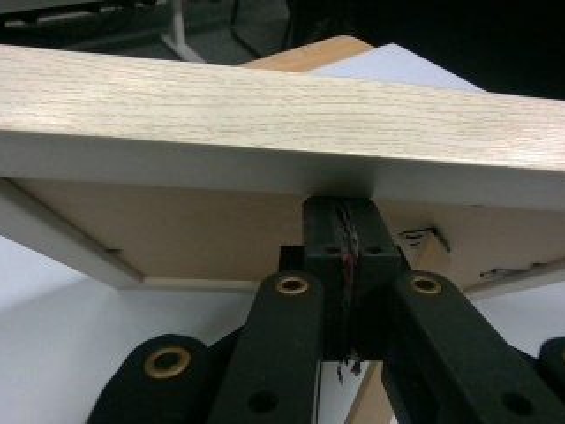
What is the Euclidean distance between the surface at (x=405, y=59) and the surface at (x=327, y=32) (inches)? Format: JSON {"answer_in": 40.6}
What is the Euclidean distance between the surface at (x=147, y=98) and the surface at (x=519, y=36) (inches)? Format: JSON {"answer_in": 42.0}
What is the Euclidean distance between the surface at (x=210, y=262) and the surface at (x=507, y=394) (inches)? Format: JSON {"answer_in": 7.6}
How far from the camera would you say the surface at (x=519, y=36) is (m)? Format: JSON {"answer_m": 0.877}
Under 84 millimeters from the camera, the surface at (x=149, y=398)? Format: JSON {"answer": true}
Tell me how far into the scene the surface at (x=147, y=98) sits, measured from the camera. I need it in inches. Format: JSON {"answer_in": 3.1}
